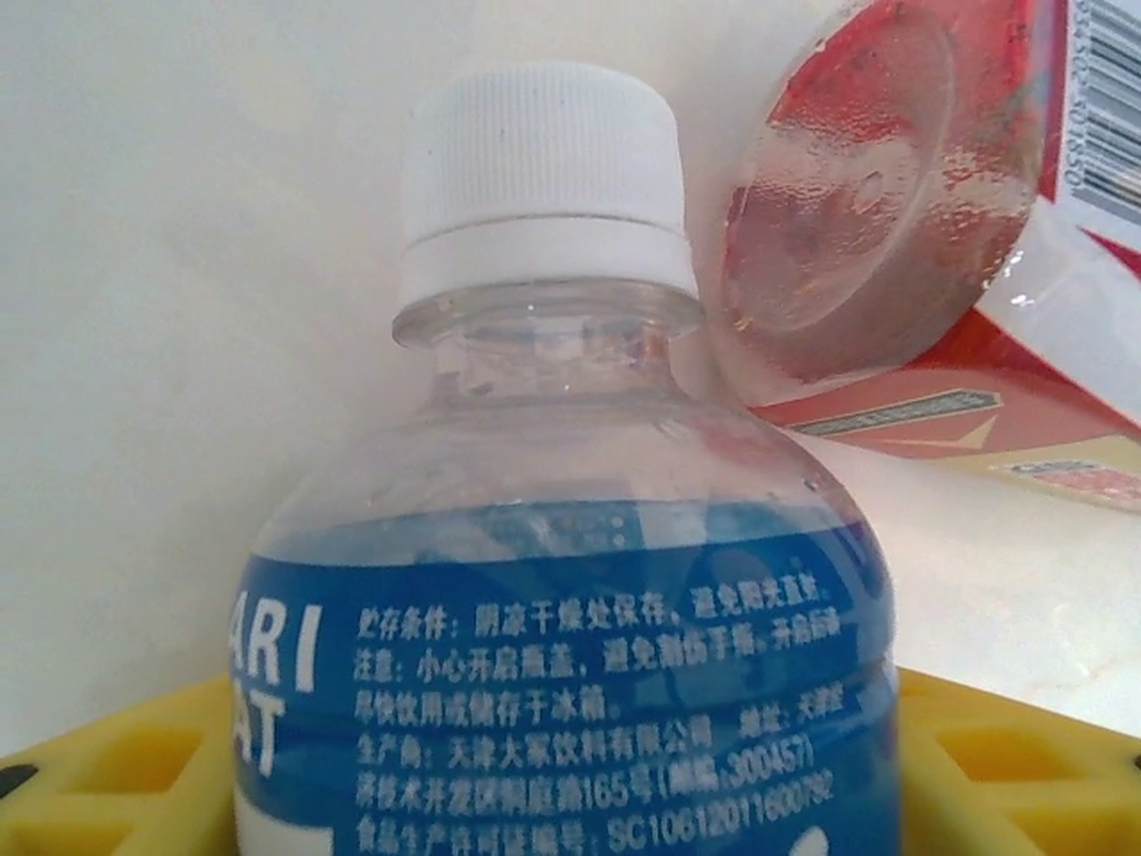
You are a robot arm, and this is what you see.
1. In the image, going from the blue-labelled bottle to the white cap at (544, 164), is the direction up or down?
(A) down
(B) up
(B)
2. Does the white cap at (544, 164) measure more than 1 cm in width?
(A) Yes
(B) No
(A)
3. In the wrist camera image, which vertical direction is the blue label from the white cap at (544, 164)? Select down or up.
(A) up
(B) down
(B)
